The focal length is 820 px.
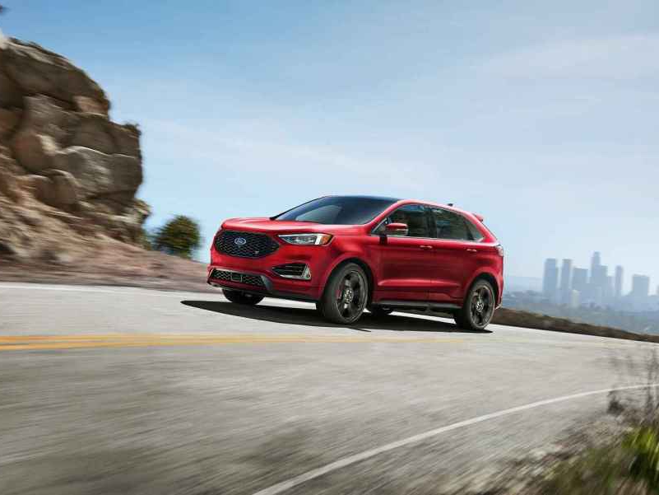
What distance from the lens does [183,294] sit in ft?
41.1

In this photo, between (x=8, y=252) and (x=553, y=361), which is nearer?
(x=553, y=361)

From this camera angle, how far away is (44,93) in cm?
2283

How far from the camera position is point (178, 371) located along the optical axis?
6.12 meters

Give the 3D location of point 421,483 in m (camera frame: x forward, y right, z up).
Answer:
(4.21, 0.47, -1.21)

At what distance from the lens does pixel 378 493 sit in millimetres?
3930

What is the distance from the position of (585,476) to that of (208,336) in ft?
15.2

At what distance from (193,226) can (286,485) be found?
69.9 ft

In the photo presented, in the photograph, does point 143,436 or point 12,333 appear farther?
point 12,333

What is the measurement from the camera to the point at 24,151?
20.9 m

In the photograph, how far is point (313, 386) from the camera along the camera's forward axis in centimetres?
629

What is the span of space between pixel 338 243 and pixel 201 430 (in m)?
6.19

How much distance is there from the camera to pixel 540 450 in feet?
17.3

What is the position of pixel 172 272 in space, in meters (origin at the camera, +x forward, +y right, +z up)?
(16.35, -3.13, -0.49)

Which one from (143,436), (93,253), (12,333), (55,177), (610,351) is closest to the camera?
(143,436)

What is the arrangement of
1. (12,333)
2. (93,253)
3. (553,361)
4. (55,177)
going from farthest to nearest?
(55,177)
(93,253)
(553,361)
(12,333)

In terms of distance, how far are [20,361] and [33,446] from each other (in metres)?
1.96

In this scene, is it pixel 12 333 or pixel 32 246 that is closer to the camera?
pixel 12 333

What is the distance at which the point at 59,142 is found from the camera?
21994 mm

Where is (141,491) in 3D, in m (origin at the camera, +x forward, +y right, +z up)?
(3.49, -0.80, -1.04)

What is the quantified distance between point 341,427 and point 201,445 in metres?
1.15

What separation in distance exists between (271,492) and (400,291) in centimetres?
791

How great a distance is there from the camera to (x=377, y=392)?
6.40 meters
